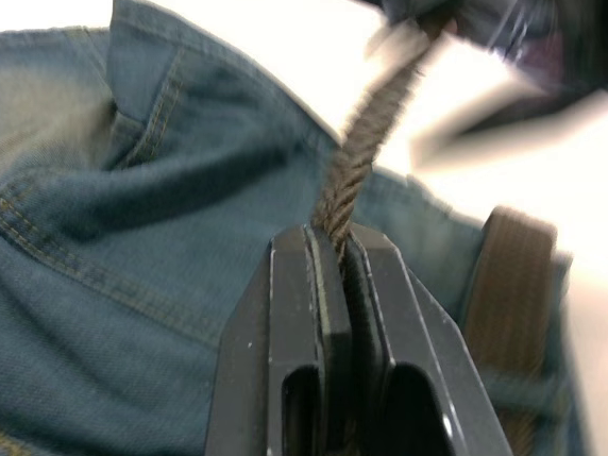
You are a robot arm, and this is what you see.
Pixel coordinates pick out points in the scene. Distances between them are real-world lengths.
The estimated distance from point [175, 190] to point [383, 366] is 18.4 centimeters.
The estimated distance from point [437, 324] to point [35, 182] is 21.1 centimeters.
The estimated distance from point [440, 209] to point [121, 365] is 18.8 centimeters.
